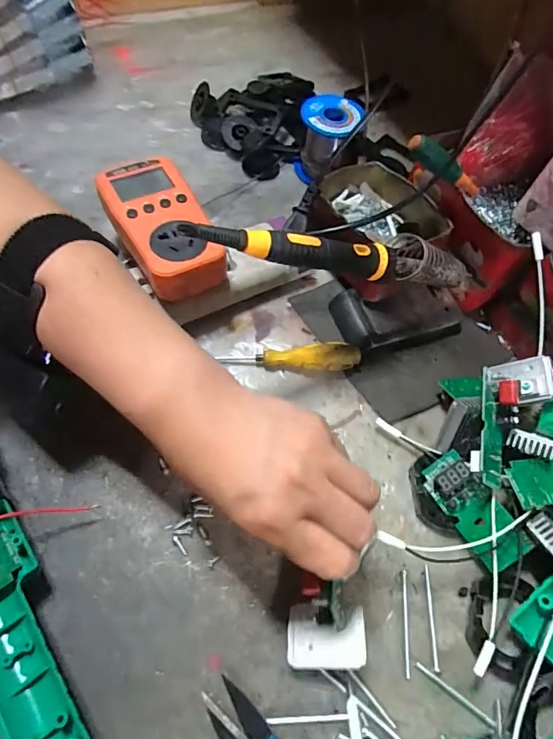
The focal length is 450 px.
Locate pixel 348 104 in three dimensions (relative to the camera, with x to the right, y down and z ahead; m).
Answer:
(0.071, -0.259, 0.444)

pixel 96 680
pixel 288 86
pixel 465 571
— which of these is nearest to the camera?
pixel 96 680

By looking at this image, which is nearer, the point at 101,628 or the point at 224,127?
the point at 101,628

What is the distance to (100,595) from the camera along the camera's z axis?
0.910 ft

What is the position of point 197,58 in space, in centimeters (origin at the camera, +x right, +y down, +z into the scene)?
(-9.5, -37.4, 55.0)

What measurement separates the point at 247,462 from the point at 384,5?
817 mm

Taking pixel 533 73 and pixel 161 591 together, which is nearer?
pixel 161 591

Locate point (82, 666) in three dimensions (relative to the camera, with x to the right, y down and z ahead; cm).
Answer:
(-11.4, 17.6, 26.0)

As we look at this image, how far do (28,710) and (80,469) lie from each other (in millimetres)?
136

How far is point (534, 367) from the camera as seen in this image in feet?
1.05

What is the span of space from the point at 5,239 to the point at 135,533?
7.57 inches

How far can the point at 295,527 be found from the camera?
0.20 metres

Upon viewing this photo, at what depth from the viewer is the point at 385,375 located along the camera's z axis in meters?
0.37

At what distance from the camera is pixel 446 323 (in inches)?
15.26

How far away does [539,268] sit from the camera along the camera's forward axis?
339 millimetres

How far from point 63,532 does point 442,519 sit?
10.20 inches

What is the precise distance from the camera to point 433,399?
14.31 inches

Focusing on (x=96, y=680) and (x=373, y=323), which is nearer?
(x=96, y=680)

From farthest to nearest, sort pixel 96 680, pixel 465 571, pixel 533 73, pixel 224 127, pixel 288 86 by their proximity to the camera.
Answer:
pixel 288 86 → pixel 224 127 → pixel 533 73 → pixel 465 571 → pixel 96 680

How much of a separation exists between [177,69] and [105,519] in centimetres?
52.2

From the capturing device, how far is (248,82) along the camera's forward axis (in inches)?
20.67

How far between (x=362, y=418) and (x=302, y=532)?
0.16 metres

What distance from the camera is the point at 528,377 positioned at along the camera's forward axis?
31.9 cm
